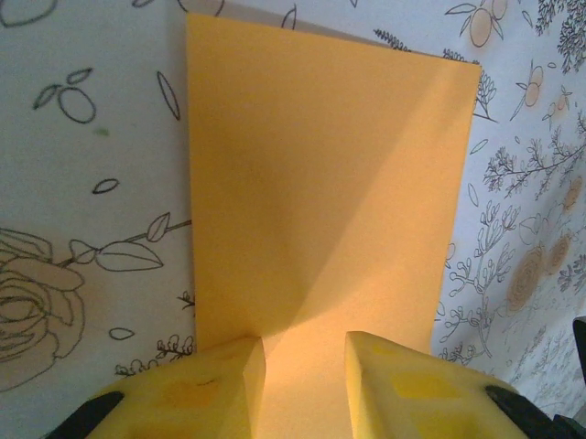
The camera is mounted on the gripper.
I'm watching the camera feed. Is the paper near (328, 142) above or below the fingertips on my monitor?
The paper near (328, 142) appears above the fingertips in the image.
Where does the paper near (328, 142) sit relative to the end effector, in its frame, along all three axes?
Move the gripper 0.6 cm right, 5.1 cm up and 1.7 cm forward.
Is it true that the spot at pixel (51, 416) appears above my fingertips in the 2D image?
No.
